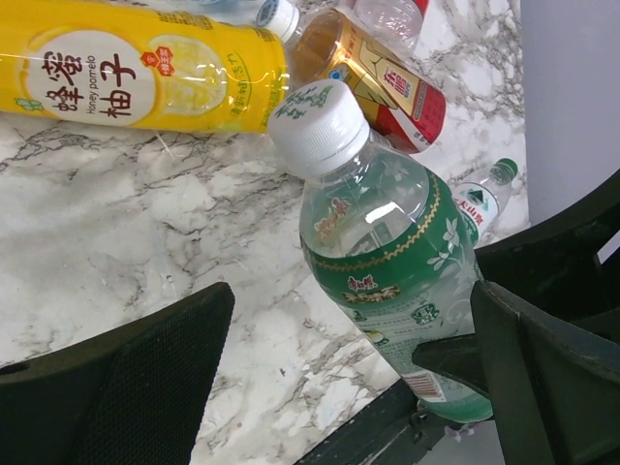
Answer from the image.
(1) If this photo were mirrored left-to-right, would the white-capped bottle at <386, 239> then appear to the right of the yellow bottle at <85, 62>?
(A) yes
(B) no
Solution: B
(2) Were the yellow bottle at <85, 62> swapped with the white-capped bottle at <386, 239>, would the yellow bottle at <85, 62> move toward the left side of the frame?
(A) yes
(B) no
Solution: B
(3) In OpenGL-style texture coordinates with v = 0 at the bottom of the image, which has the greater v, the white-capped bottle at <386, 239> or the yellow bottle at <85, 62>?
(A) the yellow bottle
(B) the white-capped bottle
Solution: A
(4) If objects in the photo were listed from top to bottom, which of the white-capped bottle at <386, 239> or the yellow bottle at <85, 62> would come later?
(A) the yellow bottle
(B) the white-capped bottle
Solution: B
